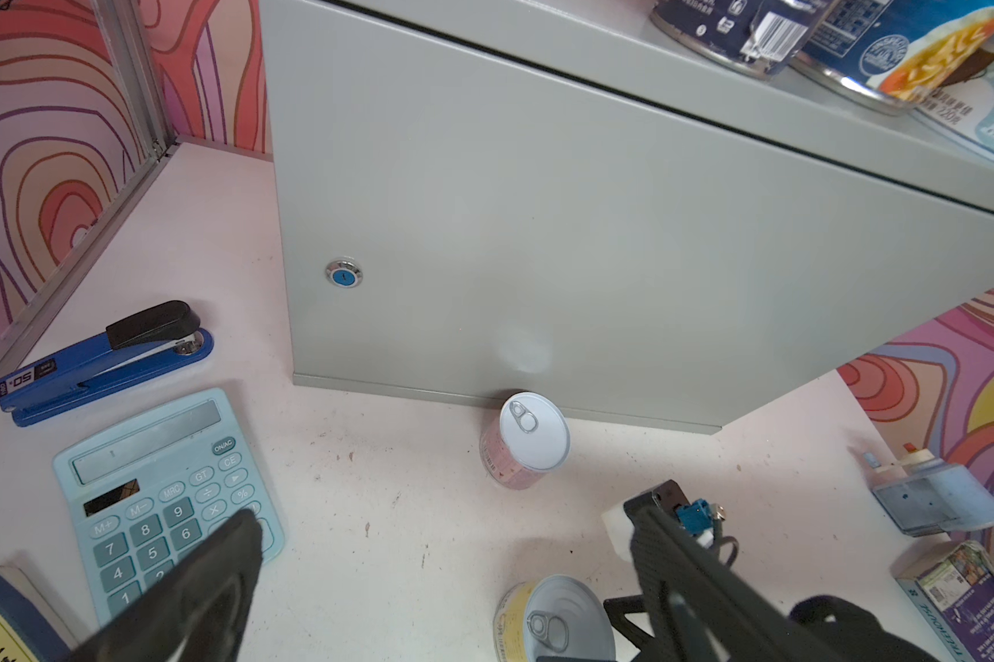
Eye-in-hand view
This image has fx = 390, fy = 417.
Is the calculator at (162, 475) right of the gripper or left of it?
Left, that's it.

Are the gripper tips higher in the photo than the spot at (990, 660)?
Yes.

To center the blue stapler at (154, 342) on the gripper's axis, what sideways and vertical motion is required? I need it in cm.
Move the gripper 26.2cm left and 9.0cm down.

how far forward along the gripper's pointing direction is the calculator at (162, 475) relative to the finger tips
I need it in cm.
Around 16.2cm to go.

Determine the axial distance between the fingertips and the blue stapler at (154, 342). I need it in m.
Something like 0.242m.

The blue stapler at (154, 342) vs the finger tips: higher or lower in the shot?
The blue stapler at (154, 342) is higher in the shot.

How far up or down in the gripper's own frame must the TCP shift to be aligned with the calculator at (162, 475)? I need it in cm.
It's 15.9cm down in the gripper's frame.

